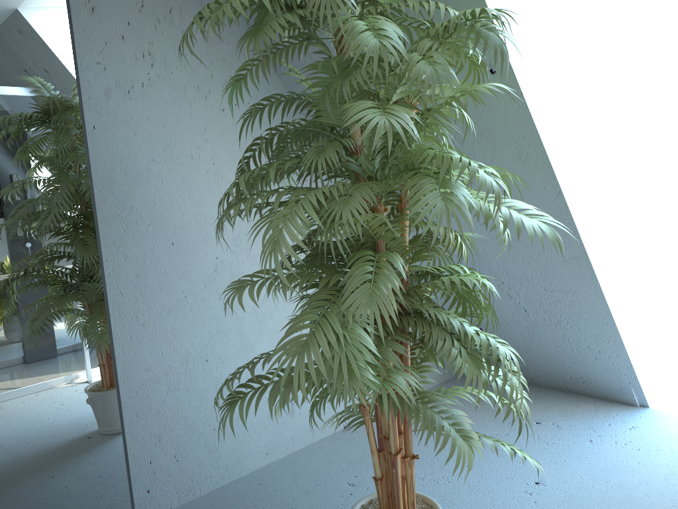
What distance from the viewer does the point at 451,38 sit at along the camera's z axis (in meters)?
1.44

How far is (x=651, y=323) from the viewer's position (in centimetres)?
300

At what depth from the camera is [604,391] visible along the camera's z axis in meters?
3.12

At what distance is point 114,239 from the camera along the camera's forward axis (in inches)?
87.3

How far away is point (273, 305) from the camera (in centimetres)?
273

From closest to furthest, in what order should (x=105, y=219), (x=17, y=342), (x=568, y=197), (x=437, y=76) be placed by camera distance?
(x=437, y=76)
(x=17, y=342)
(x=105, y=219)
(x=568, y=197)

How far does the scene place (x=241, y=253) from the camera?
2607 millimetres

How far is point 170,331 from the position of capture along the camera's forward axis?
2.38m

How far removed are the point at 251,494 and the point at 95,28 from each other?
194 centimetres

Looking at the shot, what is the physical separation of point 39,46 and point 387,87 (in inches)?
52.1

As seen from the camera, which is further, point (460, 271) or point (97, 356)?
point (97, 356)

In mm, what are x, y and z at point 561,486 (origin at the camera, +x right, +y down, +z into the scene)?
(882, 921, 2330)

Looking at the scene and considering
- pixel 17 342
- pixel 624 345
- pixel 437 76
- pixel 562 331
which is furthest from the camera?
pixel 562 331

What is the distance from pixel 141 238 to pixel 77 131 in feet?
1.48

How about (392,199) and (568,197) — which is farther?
(568,197)

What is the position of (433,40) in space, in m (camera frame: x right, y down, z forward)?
(0.22, -0.50, 1.37)

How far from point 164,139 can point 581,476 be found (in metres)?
2.17

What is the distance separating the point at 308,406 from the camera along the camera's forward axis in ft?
9.51

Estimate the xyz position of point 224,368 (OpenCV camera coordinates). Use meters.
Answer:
(-0.50, 0.49, 2.56)

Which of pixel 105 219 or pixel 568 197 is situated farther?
pixel 568 197

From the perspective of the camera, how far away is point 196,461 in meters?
2.48

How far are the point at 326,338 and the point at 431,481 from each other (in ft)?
4.71

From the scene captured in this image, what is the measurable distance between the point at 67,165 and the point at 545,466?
226 cm
